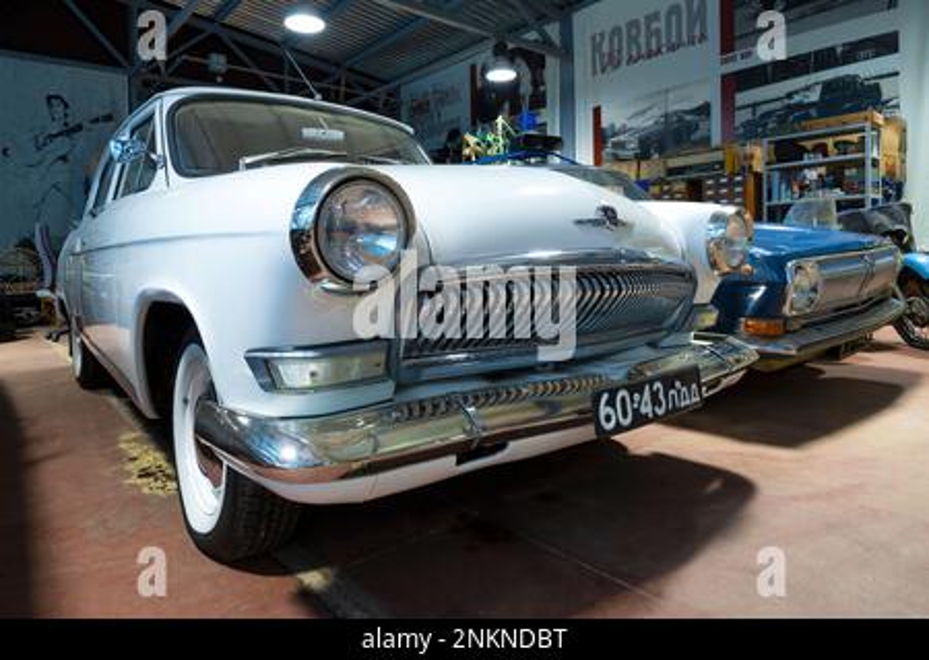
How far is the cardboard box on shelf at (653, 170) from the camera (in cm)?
810.5
